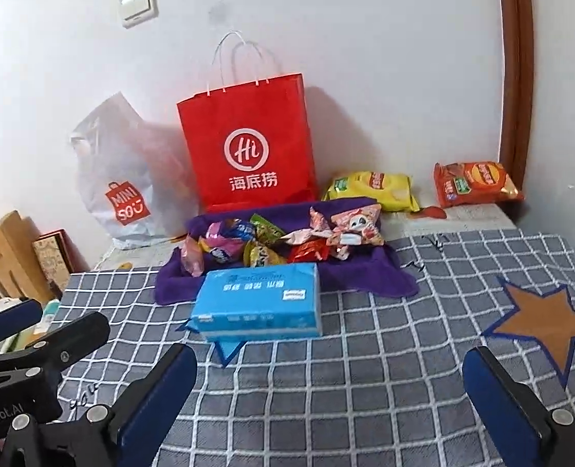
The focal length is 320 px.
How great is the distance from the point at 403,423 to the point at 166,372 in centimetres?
26.2

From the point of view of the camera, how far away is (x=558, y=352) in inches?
9.74

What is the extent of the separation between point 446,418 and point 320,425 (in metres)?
0.13

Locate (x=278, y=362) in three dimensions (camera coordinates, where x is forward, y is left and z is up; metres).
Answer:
(0.351, 0.013, -0.152)

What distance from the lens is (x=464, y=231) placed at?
48.3 cm

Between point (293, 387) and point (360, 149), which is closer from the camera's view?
point (293, 387)

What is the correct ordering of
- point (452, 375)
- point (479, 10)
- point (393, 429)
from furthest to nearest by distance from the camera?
point (479, 10)
point (452, 375)
point (393, 429)

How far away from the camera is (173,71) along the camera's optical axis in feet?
1.94

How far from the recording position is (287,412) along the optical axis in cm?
29.0

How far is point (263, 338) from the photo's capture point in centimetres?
38.3

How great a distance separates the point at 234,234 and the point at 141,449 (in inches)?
16.65

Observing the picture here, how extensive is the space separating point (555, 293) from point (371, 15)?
0.60m

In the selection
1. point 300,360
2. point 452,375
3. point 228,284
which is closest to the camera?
point 452,375

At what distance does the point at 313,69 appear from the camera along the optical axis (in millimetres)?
583

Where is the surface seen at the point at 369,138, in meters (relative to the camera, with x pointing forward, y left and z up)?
(0.652, -0.174, 0.210)

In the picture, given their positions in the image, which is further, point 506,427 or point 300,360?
point 300,360

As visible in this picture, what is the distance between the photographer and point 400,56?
21.67 inches

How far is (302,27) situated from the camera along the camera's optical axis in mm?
537

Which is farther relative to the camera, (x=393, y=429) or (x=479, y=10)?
(x=479, y=10)

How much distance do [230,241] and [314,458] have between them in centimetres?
33.6

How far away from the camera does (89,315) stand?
141 millimetres

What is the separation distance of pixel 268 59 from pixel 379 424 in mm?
642

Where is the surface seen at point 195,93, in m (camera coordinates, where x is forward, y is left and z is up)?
(0.619, 0.207, 0.302)
